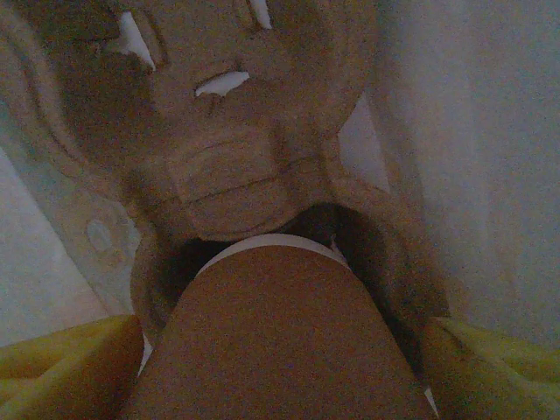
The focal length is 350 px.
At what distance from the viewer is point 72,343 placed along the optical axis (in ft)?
0.231

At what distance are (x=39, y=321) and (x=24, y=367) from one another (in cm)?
14.3

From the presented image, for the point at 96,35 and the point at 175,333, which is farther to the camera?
the point at 96,35

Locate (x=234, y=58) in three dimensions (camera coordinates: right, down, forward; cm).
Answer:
(-1.6, -5.7, 12.9)

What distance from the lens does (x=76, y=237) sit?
0.162m

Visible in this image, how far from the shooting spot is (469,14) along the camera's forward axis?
4.92 inches

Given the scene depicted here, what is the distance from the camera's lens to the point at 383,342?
7.3 centimetres

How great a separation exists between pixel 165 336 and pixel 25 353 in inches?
1.03

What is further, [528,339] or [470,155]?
[528,339]

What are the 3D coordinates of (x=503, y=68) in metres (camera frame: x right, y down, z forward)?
(0.087, -0.055, 0.132)

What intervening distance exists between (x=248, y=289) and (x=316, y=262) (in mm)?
21

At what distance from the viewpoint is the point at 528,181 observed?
0.148m

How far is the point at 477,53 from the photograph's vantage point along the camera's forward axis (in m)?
0.130

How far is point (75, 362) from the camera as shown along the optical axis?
63 mm

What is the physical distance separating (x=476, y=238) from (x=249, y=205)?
115 mm

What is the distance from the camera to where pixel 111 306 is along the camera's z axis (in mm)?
177
